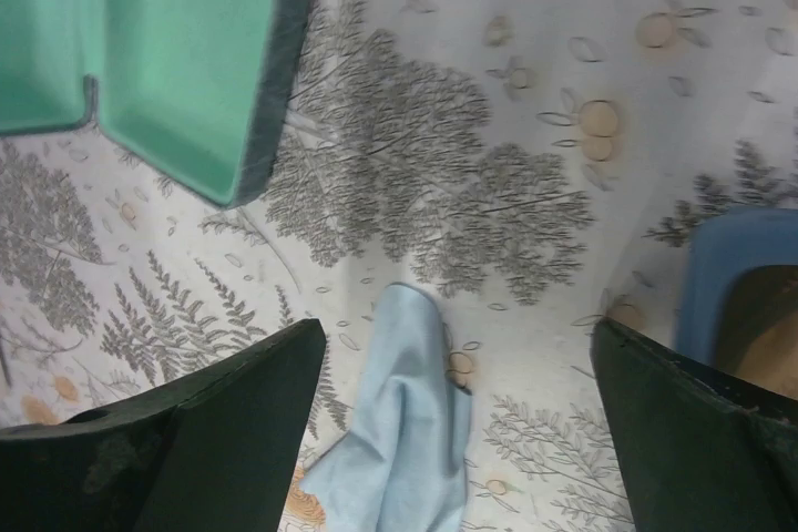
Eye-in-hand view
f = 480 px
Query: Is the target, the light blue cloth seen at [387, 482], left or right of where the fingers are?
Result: Left
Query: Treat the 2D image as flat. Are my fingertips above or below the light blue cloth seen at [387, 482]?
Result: Above
